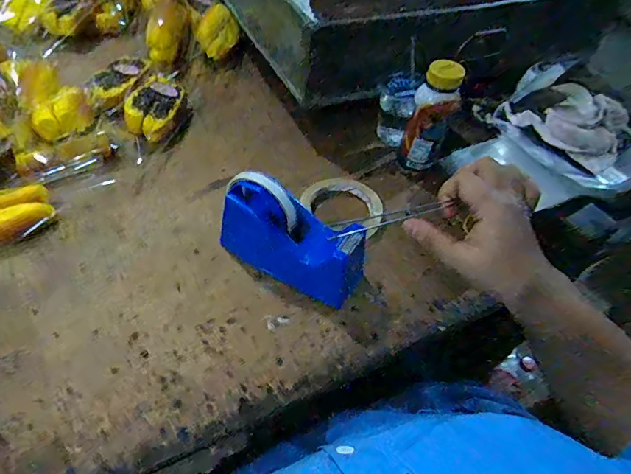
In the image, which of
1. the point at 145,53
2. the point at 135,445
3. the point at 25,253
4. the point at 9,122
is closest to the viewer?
the point at 135,445

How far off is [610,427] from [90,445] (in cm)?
42.7

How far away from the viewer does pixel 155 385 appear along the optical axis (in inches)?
15.35

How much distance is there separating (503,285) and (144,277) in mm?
359

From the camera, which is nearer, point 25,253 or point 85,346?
point 85,346

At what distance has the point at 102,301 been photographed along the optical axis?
0.440 metres

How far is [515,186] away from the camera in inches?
15.79

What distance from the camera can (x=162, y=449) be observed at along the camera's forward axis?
13.89 inches

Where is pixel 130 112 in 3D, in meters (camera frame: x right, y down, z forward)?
(-0.264, -0.177, 0.597)

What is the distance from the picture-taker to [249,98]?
27.98 inches

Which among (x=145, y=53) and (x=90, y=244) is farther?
(x=145, y=53)

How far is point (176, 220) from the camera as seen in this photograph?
1.715ft

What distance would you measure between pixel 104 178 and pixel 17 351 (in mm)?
244

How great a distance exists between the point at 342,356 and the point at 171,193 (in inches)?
11.90

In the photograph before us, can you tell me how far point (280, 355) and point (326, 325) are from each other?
0.059 metres

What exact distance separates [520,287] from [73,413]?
0.410m

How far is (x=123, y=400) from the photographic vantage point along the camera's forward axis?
37.8 cm

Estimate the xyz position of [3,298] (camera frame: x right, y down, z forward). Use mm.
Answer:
(-338, 67, 430)

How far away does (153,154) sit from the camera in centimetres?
58.7

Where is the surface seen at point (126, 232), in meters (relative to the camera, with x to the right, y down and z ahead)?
(-0.232, -0.005, 0.505)

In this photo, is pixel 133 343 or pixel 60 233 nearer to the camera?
pixel 133 343

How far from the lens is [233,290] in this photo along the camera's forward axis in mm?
466

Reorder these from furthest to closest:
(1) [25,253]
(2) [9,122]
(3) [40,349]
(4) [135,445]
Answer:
1. (2) [9,122]
2. (1) [25,253]
3. (3) [40,349]
4. (4) [135,445]
